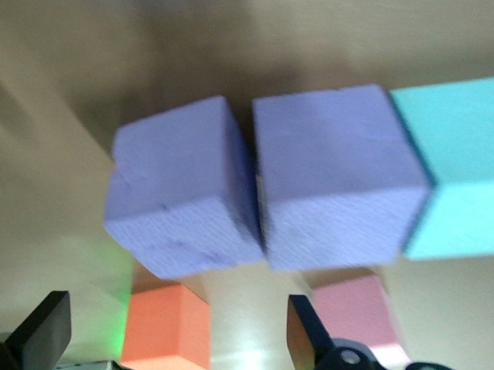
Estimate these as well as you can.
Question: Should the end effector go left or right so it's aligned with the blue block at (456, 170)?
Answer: Right.

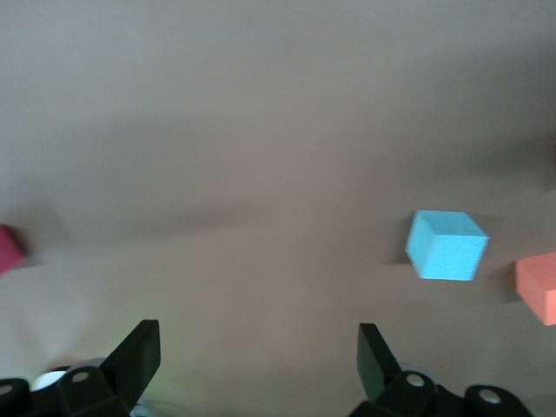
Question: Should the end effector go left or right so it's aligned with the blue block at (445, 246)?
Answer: Right.

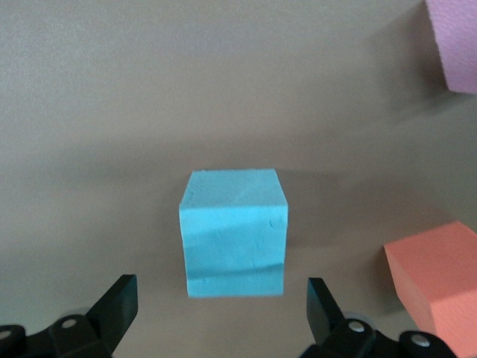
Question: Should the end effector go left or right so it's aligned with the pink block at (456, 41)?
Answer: Right.

